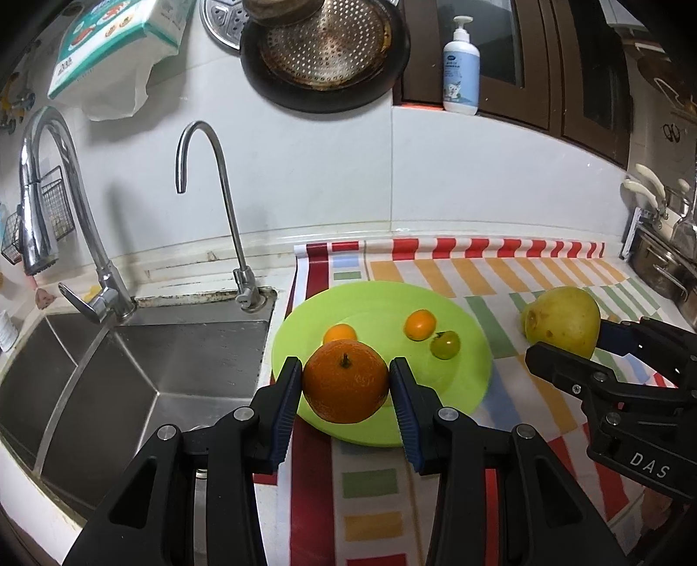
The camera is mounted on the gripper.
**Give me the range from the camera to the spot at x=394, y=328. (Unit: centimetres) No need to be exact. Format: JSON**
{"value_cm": 30}

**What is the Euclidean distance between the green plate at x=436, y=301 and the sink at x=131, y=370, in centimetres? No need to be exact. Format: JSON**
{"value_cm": 43}

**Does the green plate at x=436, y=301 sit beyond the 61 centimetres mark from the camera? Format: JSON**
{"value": false}

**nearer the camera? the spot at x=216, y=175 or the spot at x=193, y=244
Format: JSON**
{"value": "spot at x=216, y=175"}

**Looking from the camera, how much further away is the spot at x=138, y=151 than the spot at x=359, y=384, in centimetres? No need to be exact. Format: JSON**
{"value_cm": 19}

